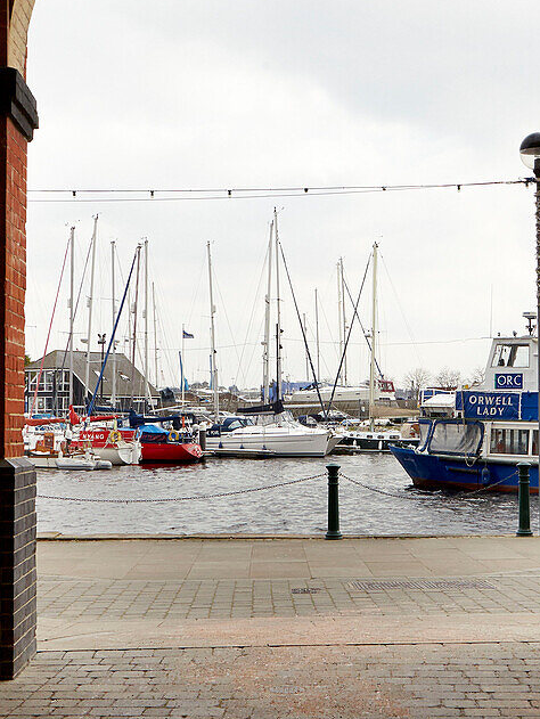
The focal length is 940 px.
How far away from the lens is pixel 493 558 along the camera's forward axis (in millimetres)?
10229

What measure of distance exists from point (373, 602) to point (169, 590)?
1874mm

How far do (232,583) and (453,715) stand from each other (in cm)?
453

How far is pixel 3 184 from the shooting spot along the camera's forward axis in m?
5.39

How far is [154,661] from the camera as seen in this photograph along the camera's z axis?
5.42 meters

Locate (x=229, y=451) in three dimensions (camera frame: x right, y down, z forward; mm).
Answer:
(-2162, 5010, 51232)

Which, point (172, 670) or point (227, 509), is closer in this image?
point (172, 670)

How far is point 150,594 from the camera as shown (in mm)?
8302

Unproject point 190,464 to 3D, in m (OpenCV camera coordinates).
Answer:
(-3.96, 5.29, 47.77)

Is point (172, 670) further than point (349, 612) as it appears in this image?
No

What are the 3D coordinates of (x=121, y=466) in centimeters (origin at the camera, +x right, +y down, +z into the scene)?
(-739, 535, 4747)

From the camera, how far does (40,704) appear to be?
4745mm

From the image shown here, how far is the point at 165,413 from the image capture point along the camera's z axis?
67.4m

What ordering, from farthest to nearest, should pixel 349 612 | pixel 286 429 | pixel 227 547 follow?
pixel 286 429 > pixel 227 547 > pixel 349 612

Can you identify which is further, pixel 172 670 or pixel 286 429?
pixel 286 429

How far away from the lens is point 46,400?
74.8 m

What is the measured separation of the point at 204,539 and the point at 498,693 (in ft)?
24.8

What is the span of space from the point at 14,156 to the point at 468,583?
18.5 feet

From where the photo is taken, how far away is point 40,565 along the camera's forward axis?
33.1 ft

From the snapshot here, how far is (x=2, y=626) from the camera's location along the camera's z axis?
5.22m

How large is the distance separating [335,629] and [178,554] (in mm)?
4820

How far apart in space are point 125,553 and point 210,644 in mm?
5319

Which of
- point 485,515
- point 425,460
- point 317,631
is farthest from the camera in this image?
point 425,460
